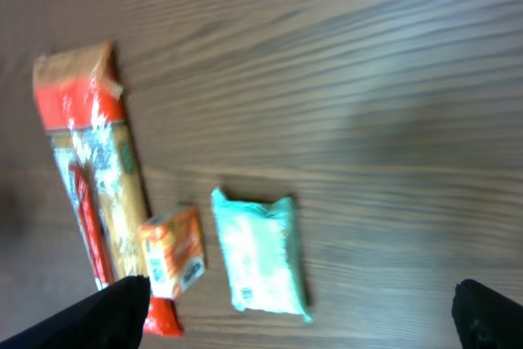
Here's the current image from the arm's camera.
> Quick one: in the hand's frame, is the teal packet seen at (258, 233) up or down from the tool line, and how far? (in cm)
down: 8.5
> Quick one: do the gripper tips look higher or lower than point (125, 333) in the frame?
higher
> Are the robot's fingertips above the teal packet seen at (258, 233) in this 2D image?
no
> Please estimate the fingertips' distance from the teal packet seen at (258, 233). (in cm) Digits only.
18.1
